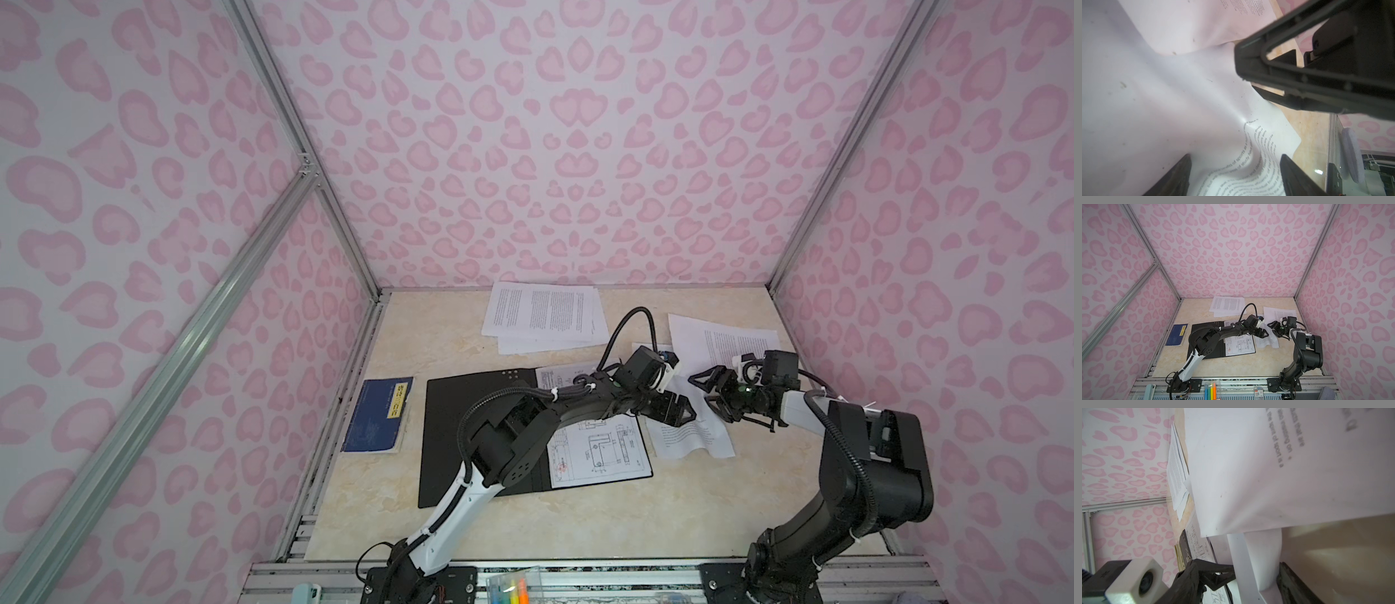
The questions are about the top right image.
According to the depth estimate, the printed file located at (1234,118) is 5 inches from the camera.
